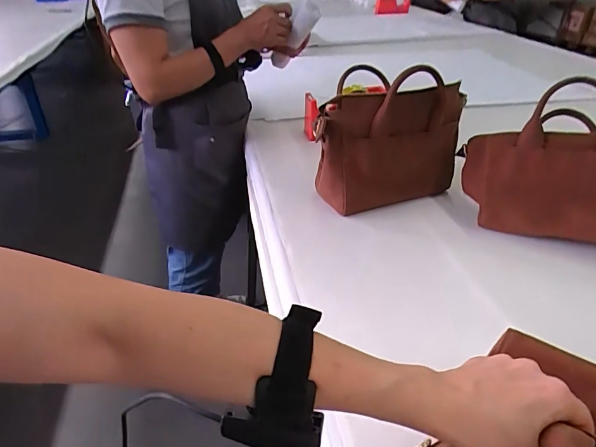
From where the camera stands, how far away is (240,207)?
1.169 meters

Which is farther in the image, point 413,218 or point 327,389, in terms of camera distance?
point 413,218

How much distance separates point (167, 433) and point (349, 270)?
848mm

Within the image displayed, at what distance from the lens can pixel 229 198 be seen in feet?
3.717

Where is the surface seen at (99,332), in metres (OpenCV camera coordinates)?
(-0.112, 0.061, 0.234)

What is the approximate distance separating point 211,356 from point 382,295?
59.7cm

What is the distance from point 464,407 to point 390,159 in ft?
1.841

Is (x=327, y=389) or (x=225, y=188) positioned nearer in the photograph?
(x=327, y=389)

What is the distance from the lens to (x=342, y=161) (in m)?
0.759

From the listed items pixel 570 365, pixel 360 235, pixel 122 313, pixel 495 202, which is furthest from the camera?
pixel 360 235

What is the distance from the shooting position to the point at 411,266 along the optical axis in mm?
794

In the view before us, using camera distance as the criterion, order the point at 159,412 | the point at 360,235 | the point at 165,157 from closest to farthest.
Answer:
the point at 360,235
the point at 165,157
the point at 159,412

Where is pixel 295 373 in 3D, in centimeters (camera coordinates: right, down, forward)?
(-0.2, 9.1, 25.6)

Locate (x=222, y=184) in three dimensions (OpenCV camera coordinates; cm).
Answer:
(-20.1, -10.4, 111.6)

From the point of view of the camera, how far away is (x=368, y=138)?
0.744 m

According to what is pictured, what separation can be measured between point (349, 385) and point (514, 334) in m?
0.213

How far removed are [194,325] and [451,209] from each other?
752 mm

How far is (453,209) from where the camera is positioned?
894mm

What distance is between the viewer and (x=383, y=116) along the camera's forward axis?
2.401 feet

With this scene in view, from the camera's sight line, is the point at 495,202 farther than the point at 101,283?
Yes

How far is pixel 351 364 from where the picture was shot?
0.880ft

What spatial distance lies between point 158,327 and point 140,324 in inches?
0.41

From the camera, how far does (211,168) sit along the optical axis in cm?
108.4
